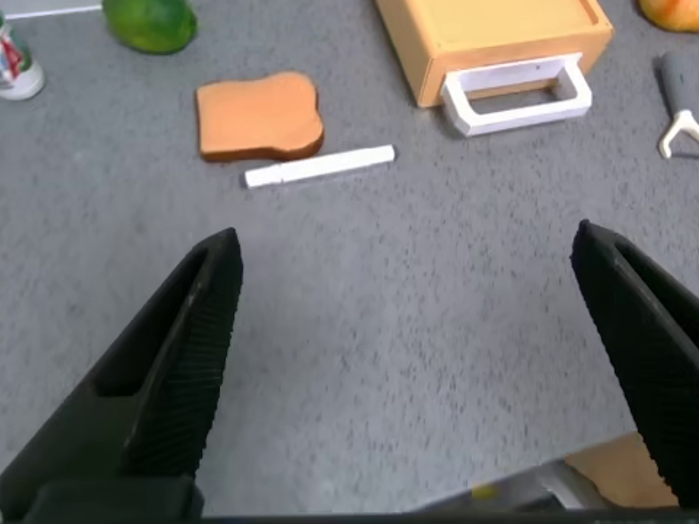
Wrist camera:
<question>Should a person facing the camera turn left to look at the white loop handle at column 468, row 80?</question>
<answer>yes</answer>
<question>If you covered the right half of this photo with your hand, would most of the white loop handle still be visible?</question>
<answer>no</answer>
